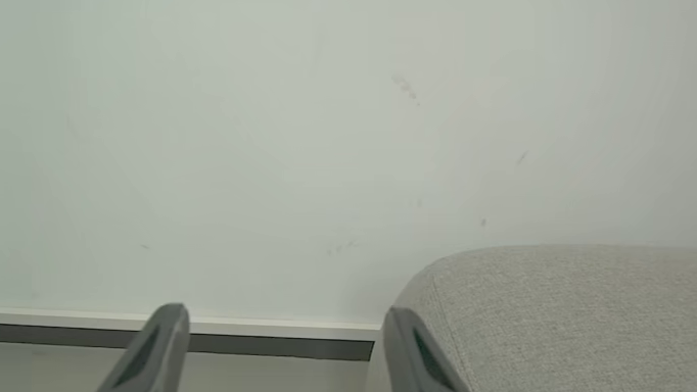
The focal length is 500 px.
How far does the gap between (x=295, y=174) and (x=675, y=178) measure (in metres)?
0.502

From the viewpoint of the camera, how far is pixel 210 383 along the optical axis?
2.385 feet

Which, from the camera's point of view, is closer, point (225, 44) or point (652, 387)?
point (652, 387)

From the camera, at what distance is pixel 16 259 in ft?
2.351

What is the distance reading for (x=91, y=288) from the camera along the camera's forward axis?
741 millimetres

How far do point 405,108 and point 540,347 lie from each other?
0.397 metres

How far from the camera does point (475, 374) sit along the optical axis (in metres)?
0.325

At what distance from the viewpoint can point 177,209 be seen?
2.297ft

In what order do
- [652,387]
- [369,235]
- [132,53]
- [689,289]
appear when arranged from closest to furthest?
[652,387], [689,289], [132,53], [369,235]

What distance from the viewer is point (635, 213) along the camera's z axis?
728mm

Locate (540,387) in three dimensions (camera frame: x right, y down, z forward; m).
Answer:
(0.116, 0.115, 0.298)

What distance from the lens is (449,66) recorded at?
25.49 inches

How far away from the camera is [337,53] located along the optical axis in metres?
0.636

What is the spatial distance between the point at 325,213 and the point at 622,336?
17.47 inches

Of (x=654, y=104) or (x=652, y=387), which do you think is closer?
(x=652, y=387)

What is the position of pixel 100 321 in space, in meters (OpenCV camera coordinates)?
(-0.404, 0.199, 0.752)

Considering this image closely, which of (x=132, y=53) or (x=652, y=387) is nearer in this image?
(x=652, y=387)

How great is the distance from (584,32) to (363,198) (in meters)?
0.320

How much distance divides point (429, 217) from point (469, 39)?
228 mm

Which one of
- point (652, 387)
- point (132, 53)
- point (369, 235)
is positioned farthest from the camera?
point (369, 235)

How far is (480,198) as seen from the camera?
711mm

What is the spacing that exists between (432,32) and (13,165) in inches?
22.87

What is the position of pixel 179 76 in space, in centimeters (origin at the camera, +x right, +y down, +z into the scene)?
(-21.2, -14.9, 63.6)
